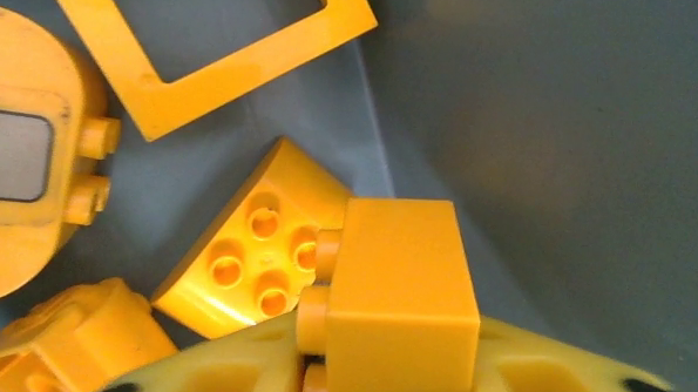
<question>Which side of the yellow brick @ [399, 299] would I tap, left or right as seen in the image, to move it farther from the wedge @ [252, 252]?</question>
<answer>Left.</answer>
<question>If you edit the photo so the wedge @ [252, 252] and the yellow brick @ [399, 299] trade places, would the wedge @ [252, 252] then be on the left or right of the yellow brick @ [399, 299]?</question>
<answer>Right.</answer>
